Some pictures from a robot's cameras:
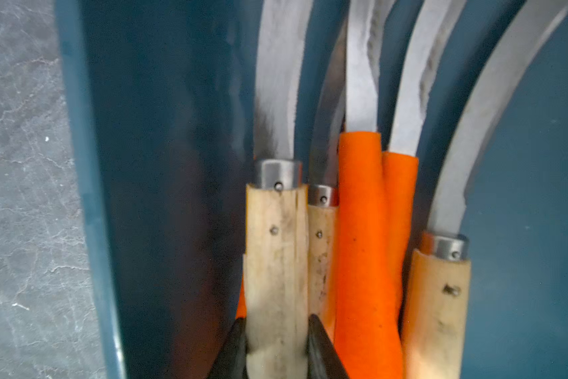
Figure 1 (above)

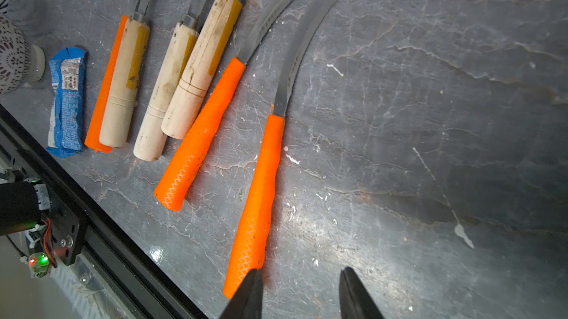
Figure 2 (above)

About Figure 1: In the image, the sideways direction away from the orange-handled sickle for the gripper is left.
